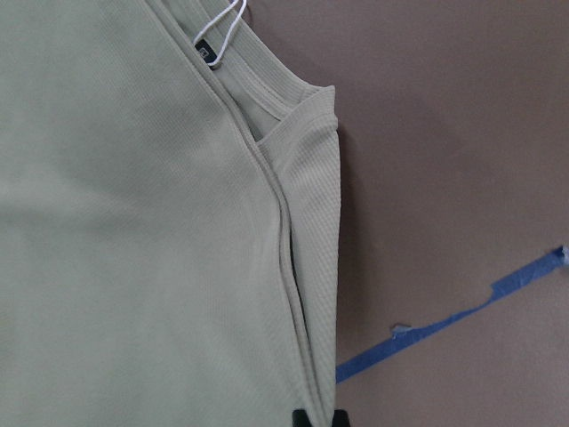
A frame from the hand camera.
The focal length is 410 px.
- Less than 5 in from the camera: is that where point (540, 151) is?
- nope
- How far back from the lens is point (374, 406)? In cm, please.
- 25.8 cm or so.
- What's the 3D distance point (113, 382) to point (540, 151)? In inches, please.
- About 12.1 in, straight-line.
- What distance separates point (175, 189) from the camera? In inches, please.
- The camera is 10.6 in from point (175, 189).
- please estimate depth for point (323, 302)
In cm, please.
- Point (323, 302) sits about 17.6 cm away.
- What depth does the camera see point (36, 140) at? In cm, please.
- It's roughly 28.7 cm from the lens.
